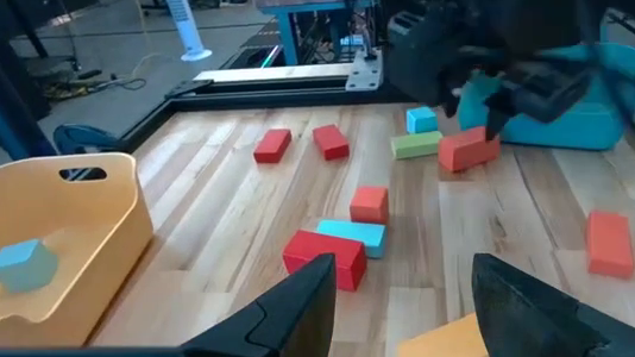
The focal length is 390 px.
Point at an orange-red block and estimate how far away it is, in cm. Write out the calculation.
Pixel: (610, 245)
Edge pixels: (586, 244), (630, 244)
Apparent size = 630 - 586 = 44 px
True size ≈ 3.3 cm
Distance from the camera = focal length * true size / apparent size = 390 * 3.3 / 44 = 29.2 cm
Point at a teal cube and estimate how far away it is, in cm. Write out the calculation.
Pixel: (23, 265)
Edge pixels: (18, 244), (30, 290)
Apparent size = sqrt((30 - 18)^2 + (290 - 244)^2) = 48 px
True size ≈ 4.1 cm
Distance from the camera = focal length * true size / apparent size = 390 * 4.1 / 48 = 33.3 cm
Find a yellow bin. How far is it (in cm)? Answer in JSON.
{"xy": [87, 215], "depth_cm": 38.8}
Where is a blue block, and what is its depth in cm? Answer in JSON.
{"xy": [366, 232], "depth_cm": 33.6}
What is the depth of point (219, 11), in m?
5.142
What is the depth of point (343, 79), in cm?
62.2
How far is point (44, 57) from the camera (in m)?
3.677
